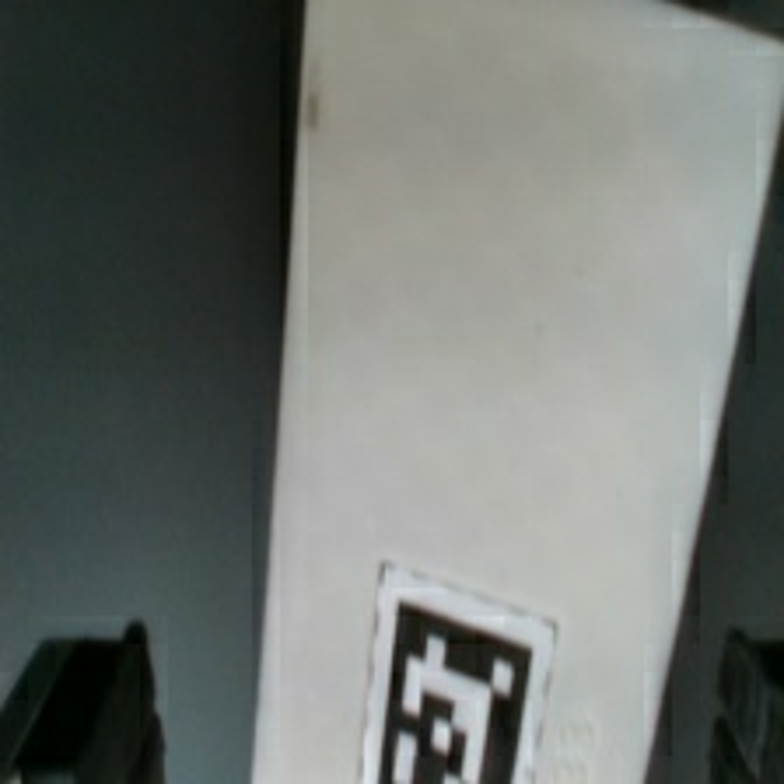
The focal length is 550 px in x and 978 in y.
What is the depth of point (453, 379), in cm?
7.7
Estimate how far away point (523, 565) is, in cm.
8.0
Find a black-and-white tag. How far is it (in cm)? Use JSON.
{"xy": [460, 687], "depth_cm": 8.4}
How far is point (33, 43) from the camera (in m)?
0.102
